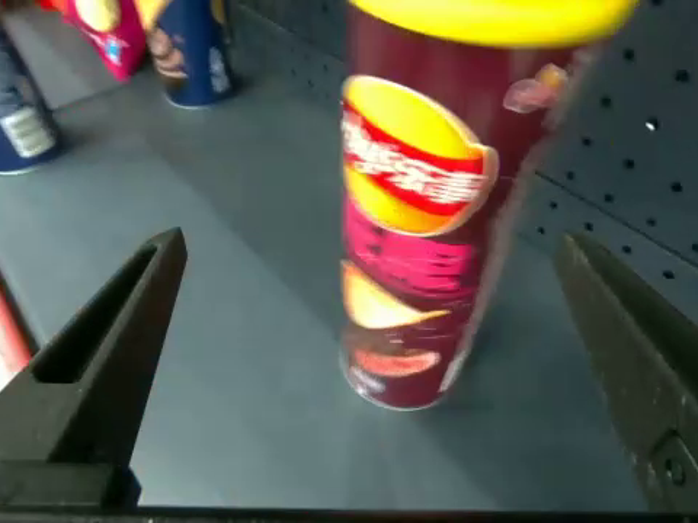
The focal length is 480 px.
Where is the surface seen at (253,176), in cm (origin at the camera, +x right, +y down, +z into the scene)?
(-7.3, -6.5, 36.4)

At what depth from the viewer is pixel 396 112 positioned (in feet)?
0.400

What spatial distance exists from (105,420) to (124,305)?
0.077ft

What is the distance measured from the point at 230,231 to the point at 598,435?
247mm

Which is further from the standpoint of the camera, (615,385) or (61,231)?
(61,231)

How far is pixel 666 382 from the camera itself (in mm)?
83

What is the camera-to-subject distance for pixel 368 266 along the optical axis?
177mm

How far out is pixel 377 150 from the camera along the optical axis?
135 millimetres

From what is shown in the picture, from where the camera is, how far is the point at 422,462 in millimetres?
236

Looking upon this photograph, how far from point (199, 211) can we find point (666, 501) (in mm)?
311

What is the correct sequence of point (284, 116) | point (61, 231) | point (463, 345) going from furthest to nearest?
point (284, 116), point (61, 231), point (463, 345)

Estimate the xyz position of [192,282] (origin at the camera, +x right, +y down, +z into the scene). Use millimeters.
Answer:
(-98, 13, 298)

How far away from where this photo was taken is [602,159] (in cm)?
27.0

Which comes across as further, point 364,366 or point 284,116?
point 284,116

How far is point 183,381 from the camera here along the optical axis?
0.256 meters

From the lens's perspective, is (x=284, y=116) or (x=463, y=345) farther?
(x=284, y=116)

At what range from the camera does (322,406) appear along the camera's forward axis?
0.825ft

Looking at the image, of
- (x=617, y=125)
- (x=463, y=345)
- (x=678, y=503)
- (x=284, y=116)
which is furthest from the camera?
(x=284, y=116)

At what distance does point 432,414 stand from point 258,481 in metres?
0.094

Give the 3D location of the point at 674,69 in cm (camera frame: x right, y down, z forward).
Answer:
(14.9, -8.9, 22.6)

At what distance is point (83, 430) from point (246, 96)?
0.402 metres

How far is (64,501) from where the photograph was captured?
6.0cm
